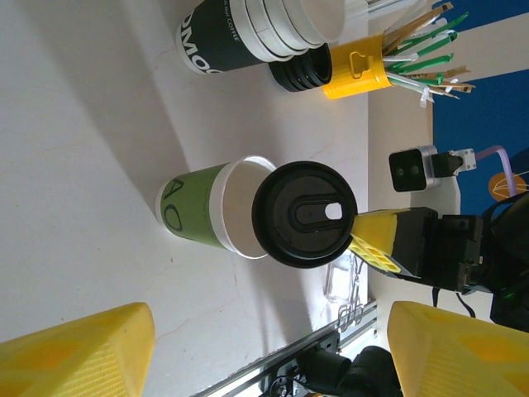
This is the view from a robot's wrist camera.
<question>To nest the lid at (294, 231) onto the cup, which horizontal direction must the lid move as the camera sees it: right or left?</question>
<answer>Left.</answer>
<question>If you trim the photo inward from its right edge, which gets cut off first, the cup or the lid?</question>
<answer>The lid.</answer>
